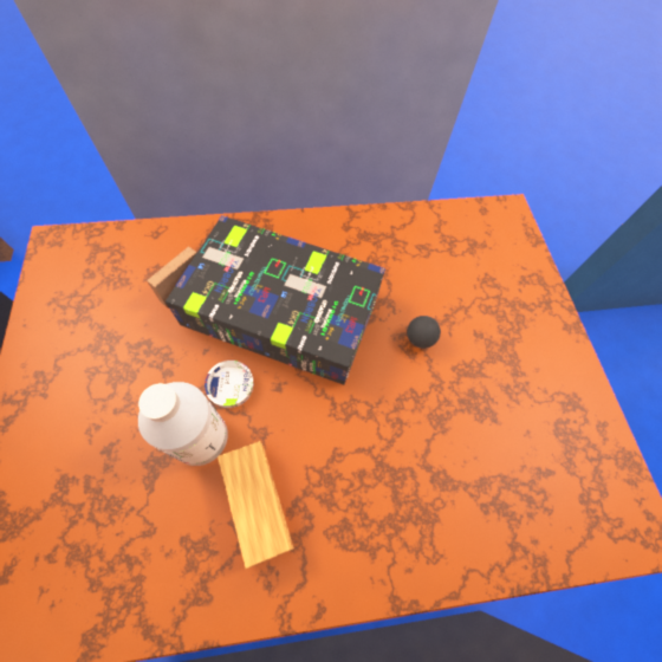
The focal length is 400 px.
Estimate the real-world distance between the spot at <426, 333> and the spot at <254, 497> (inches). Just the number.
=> 10.7
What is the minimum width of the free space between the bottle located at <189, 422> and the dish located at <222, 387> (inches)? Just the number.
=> 0.3
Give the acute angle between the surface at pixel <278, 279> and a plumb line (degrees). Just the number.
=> 90
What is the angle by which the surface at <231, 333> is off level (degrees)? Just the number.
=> 90
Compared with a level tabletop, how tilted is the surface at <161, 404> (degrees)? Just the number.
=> 0
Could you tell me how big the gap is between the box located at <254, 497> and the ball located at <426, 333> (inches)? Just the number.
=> 8.7
